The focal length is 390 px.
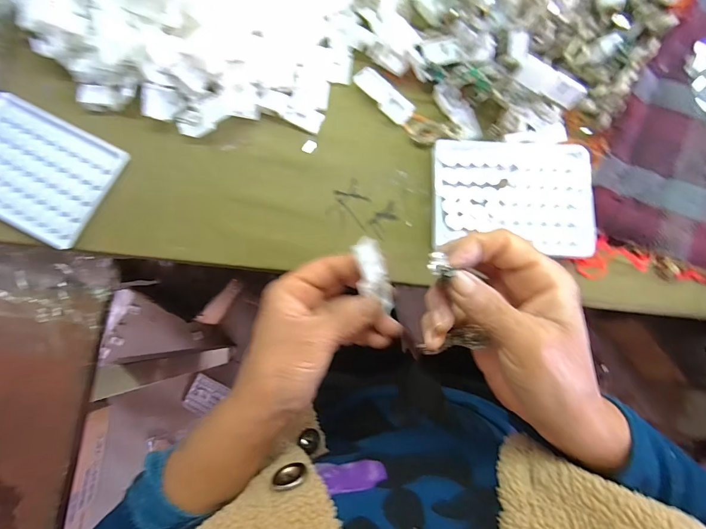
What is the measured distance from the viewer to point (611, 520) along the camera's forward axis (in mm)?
199

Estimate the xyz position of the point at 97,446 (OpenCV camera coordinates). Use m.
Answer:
(-0.636, 0.455, 0.963)

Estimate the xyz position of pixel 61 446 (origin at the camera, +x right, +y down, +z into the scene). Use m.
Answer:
(-0.254, 0.159, 0.337)

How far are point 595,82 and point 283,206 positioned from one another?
0.292m

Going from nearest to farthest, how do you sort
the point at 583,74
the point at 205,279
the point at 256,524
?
the point at 256,524
the point at 583,74
the point at 205,279

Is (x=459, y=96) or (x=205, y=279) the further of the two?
(x=205, y=279)

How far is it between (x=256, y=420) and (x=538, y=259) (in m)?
0.202

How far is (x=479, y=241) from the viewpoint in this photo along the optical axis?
22.3cm

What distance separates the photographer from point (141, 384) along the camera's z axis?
574 mm

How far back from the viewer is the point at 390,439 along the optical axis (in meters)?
0.332

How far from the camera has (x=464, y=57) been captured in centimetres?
32.5

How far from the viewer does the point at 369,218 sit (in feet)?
1.096

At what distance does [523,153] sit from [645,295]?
0.540ft

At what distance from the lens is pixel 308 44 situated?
0.340 meters

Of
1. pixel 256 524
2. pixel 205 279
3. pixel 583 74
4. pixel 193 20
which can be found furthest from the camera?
pixel 205 279

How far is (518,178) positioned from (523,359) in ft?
0.606

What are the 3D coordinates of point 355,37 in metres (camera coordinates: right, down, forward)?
(0.003, -0.202, 0.344)

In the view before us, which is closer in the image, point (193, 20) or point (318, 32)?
point (193, 20)

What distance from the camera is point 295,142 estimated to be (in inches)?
13.41

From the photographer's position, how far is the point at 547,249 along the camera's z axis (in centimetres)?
32.1

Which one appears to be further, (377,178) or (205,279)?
(205,279)

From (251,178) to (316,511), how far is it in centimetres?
25.5

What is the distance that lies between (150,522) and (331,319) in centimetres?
18.0
